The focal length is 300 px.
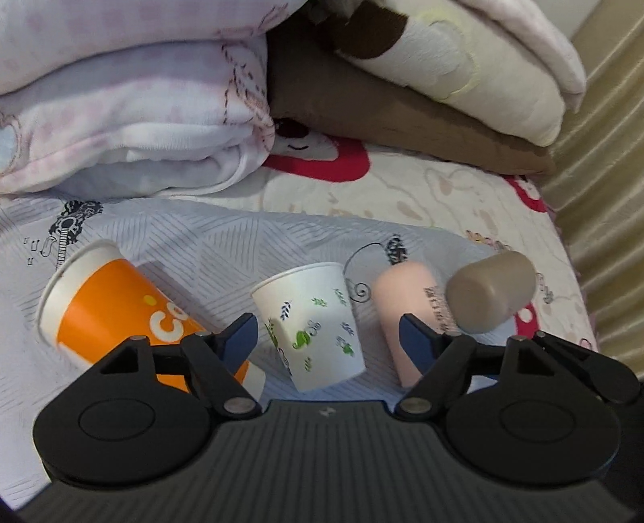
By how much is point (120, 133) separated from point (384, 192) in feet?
1.042

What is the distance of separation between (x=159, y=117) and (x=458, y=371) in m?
0.237

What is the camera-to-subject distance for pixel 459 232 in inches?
16.22

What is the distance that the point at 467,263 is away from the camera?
0.351 metres

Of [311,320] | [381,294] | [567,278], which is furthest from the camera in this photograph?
[567,278]

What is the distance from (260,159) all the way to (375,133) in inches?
7.43

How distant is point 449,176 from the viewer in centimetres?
46.8

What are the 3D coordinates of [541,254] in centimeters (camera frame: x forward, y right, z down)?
(49.6, 44.1, 1.0)

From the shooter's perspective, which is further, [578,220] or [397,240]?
[578,220]

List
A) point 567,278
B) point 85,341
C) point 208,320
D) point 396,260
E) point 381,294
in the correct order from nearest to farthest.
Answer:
point 85,341, point 208,320, point 381,294, point 396,260, point 567,278

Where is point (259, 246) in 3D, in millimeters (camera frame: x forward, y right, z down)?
(259, -58, -2)

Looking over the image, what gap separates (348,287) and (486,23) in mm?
401

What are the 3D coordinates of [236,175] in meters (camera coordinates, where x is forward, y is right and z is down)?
(0.267, -0.083, -0.069)

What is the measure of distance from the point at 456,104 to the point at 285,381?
426 mm

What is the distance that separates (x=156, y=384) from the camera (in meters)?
0.062

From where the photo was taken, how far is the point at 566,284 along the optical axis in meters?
0.491

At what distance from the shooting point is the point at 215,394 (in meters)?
0.064

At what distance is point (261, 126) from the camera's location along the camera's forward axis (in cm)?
25.0

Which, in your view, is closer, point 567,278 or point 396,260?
point 396,260

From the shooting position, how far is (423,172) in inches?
17.61

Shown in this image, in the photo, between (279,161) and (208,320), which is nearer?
(208,320)

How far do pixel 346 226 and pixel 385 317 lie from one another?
0.107m

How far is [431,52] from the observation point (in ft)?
0.906
